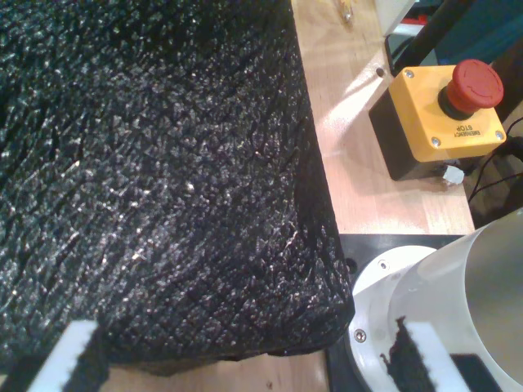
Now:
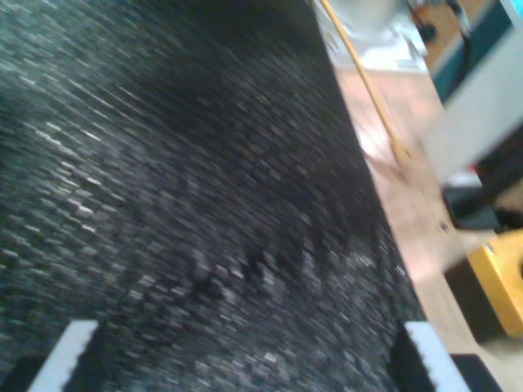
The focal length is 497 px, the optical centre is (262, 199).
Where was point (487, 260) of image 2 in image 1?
[404, 85]
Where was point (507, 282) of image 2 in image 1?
[420, 104]
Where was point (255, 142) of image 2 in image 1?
out of view
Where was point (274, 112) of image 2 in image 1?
out of view
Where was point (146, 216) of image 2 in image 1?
out of view
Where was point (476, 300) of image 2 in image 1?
[393, 132]
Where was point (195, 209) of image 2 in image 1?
out of view
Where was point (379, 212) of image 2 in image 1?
[284, 13]
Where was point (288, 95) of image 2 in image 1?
out of view
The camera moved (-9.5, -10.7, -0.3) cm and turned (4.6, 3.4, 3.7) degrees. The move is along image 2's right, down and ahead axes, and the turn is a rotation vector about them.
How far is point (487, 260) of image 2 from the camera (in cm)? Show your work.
Same point in image 1: (404, 85)
Lens distortion: small
With the camera's turn undone = (404, 85) rotated by (-4.6, -3.4, -3.7) degrees = (365, 120)
Shift in y = 120 − 260 = -140 px
Pixels from centre = 120 − 199 = -79 px
Depth = (focal length × move down − pixels from centre × move ahead) / shift = (497 × (-10.7) − (-79) × (-0.3)) / (-140) = (-5317.9 − 23.7) / (-140) = -5341.6 / (-140) = 38.2 cm
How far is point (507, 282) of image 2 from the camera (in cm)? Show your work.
Same point in image 1: (420, 104)
Lens distortion: small
With the camera's turn undone = (420, 104) rotated by (-4.6, -3.4, -3.7) degrees = (381, 137)
Shift in y = 137 − 282 = -145 px
Pixels from centre = 137 − 199 = -62 px
Depth = (focal length × move down − pixels from centre × move ahead) / shift = (497 × (-10.7) − (-62) × (-0.3)) / (-145) = (-5317.9 − 18.6) / (-145) = -5336.5 / (-145) = 36.8 cm
